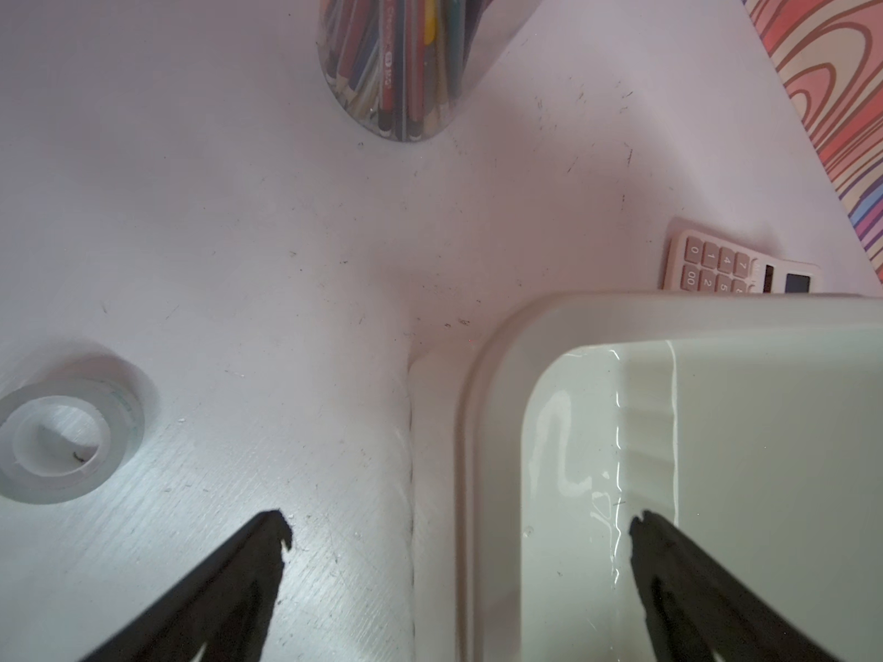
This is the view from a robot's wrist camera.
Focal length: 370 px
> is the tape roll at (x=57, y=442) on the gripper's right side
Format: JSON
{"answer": false}
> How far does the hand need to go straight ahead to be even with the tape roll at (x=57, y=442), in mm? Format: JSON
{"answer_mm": 60}
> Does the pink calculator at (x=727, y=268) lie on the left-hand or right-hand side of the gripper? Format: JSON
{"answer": "right"}
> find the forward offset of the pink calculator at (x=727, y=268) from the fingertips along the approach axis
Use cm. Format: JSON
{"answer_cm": 23.3}
